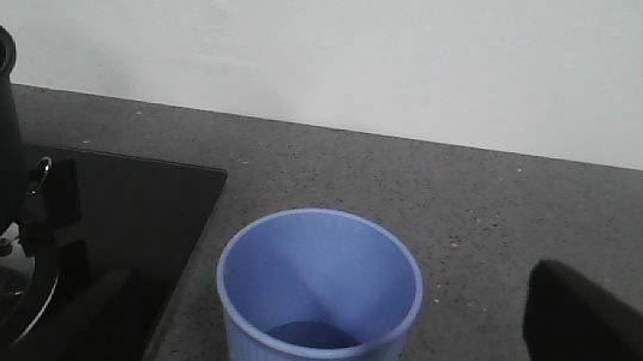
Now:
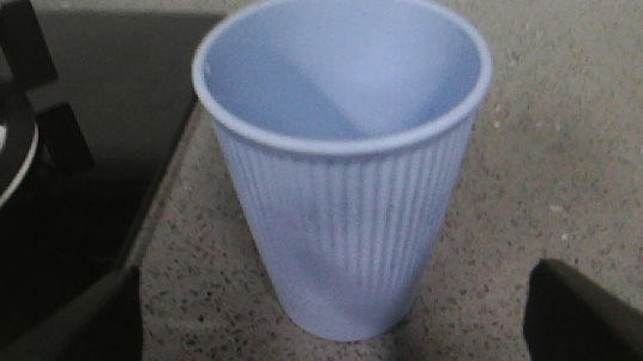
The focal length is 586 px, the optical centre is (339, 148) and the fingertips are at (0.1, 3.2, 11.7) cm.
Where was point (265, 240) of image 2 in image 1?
out of view
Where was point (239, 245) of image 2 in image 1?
out of view
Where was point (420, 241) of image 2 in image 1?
out of view
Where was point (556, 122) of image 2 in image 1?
[483, 305]
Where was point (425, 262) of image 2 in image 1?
out of view
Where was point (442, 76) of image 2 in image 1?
[390, 287]
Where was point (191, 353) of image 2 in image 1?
out of view
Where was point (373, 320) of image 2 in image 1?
out of view
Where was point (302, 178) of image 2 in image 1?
out of view
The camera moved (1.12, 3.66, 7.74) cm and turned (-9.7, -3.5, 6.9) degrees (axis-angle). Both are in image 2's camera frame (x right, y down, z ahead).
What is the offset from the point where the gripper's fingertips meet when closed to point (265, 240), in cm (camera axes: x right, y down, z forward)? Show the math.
Same point in image 1: out of view, so can't triangulate
Depth by eye ≈ 18.4 cm
Right of the camera = (x - centre x) · depth / focal length = (265 - 339) · 18.4 / 586 = -2.3 cm
Down from the camera = (y - centre y) · depth / focal length = (240 - 148) · 18.4 / 586 = 2.9 cm
Offset = (right, down, depth) - fingertips = (-2.3, 2.9, 18.4) - (0.1, 3.2, 11.7) = (-2.4, -0.3, 6.7) cm
Would closing now pinch that exact spot? no
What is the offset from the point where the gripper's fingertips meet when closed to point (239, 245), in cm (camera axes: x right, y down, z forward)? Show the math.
Same point in image 1: out of view, so can't triangulate
Depth by eye ≈ 25.3 cm
Right of the camera = (x - centre x) · depth / focal length = (239 - 339) · 25.3 / 586 = -4.3 cm
Down from the camera = (y - centre y) · depth / focal length = (245 - 148) · 25.3 / 586 = 4.2 cm
Offset = (right, down, depth) - fingertips = (-4.3, 4.2, 25.3) - (0.1, 3.2, 11.7) = (-4.4, 1.0, 13.6) cm
Would closing now pinch that exact spot? no
